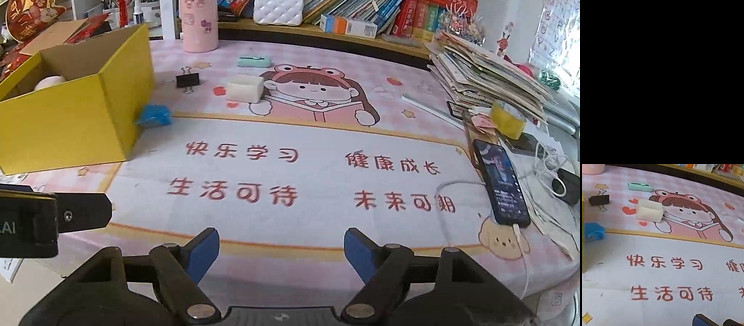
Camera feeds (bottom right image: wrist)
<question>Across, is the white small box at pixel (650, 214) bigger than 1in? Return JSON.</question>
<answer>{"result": true}</answer>
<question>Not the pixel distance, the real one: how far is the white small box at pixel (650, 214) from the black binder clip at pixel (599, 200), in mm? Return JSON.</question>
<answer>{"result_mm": 117}</answer>
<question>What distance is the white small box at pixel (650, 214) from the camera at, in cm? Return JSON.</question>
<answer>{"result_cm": 40.6}</answer>
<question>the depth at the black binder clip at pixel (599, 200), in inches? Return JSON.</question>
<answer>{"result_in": 16.5}</answer>
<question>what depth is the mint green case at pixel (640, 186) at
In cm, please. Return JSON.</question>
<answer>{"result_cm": 50.8}</answer>
